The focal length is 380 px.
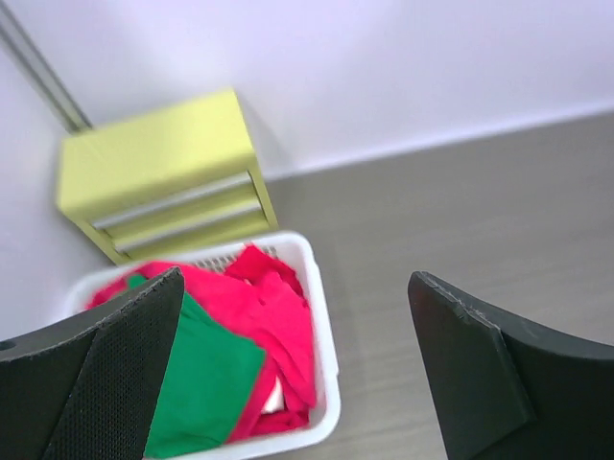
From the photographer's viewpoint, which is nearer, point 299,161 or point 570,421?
point 570,421

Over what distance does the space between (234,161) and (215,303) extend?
19.3 centimetres

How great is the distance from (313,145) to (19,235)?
0.470 metres

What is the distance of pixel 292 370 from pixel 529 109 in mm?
647

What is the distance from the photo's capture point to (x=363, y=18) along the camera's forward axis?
0.548m

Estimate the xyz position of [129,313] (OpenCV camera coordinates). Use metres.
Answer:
(-0.048, 0.022, 0.102)

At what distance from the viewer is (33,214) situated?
0.493 meters

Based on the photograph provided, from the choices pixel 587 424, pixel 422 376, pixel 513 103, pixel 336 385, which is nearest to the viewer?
pixel 587 424

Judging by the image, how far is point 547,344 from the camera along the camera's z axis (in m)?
0.075

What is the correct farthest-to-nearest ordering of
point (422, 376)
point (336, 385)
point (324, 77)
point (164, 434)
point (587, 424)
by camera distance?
point (324, 77) → point (422, 376) → point (164, 434) → point (336, 385) → point (587, 424)

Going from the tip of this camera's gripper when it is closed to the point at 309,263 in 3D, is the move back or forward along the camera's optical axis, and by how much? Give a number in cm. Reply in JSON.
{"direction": "forward", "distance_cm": 33.4}

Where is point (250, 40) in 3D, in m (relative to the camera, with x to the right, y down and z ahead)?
(-0.084, -0.281, 0.550)

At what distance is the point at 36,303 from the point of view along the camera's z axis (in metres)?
0.474

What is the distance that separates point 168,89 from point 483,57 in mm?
514

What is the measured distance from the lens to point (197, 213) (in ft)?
1.907

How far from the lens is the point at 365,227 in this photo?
2.091 feet

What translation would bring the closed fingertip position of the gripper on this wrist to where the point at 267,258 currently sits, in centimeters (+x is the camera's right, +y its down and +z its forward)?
(-5.2, 1.7, 36.2)

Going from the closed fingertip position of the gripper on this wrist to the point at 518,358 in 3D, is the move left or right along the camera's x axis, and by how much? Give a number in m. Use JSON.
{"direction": "right", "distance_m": 0.047}

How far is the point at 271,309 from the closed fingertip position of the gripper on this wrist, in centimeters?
31.9

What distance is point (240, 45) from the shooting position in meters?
0.552

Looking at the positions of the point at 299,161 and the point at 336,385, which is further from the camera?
the point at 299,161

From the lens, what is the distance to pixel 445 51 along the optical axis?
60.1cm

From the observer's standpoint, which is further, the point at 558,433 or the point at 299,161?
the point at 299,161

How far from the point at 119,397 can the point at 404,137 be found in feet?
2.296

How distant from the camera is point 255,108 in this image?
0.633m

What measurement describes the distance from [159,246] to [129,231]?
56mm

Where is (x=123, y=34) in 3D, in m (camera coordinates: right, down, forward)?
(-0.257, -0.276, 0.519)
